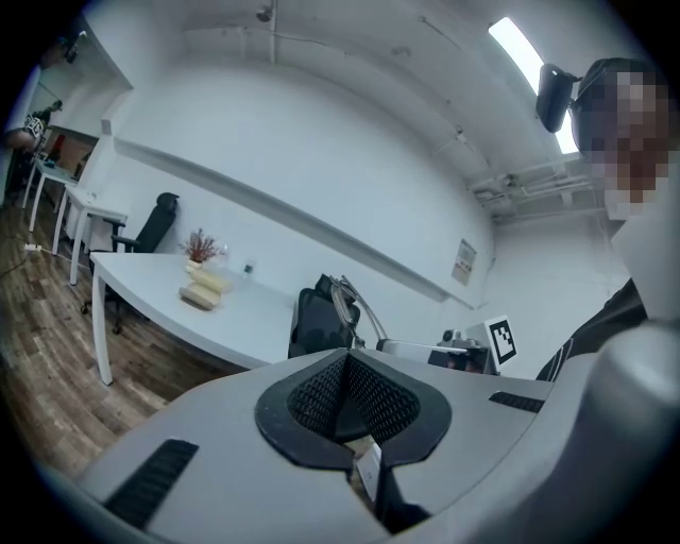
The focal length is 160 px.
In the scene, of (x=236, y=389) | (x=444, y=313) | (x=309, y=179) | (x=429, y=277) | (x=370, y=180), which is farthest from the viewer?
(x=444, y=313)

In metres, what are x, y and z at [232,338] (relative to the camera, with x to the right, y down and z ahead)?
(-0.386, 0.233, 0.472)

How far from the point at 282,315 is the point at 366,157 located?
156.8cm

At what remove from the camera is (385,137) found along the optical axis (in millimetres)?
1402

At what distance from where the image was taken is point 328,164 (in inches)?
50.33

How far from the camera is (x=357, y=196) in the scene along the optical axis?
137.6cm

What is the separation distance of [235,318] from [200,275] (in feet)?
1.272

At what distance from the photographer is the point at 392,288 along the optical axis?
171.8cm

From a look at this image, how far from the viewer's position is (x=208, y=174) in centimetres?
110.0

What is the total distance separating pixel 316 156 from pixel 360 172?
43.5cm

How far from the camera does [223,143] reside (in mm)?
991

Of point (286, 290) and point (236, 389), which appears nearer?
point (236, 389)

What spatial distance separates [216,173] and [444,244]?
247.0 centimetres

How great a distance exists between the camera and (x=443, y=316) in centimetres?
194.1

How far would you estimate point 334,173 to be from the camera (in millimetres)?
1300

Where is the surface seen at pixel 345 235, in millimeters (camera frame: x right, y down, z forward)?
(28, -326, 1404)

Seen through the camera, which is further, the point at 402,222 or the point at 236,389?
the point at 402,222

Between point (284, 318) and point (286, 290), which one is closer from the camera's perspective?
point (284, 318)

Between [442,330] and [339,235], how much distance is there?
189.6cm

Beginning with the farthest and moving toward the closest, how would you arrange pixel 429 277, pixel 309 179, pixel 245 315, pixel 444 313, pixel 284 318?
pixel 444 313 → pixel 429 277 → pixel 309 179 → pixel 284 318 → pixel 245 315

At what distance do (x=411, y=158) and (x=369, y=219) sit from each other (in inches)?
37.97

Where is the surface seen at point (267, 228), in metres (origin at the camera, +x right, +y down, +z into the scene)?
(-0.668, -0.381, 1.318)

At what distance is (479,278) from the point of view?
200.9 cm
